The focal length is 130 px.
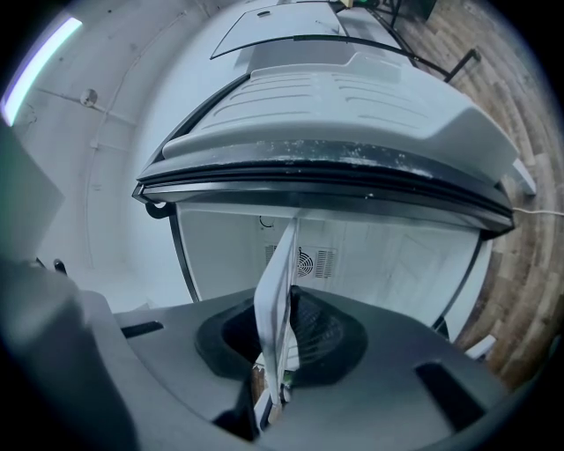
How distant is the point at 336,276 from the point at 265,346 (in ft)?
1.06

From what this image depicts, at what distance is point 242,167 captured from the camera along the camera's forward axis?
6.8 cm

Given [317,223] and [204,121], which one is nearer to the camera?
[204,121]

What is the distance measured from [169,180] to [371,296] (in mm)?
494

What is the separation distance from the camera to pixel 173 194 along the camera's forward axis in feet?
0.29

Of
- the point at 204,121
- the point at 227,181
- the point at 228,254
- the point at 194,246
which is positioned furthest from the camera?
the point at 228,254

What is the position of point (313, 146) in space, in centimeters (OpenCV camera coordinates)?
(1.6, -3.9, 6.1)

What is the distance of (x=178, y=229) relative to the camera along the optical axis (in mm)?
150

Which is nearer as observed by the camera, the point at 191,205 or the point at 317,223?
the point at 191,205

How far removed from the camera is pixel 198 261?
0.587ft

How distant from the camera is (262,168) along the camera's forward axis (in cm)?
6.7

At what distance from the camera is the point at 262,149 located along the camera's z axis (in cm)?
6.6

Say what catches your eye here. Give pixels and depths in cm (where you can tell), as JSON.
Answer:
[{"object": "door", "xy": [353, 115]}, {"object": "fan grille", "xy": [304, 262], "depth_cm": 35.7}, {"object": "shelf", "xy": [279, 290]}]

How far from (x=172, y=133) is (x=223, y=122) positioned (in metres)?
0.07

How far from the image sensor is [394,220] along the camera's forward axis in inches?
3.72

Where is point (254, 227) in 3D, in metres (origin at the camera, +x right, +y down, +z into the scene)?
(-0.068, 0.011, 0.326)

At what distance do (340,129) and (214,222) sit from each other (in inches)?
7.80

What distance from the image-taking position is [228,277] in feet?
0.80
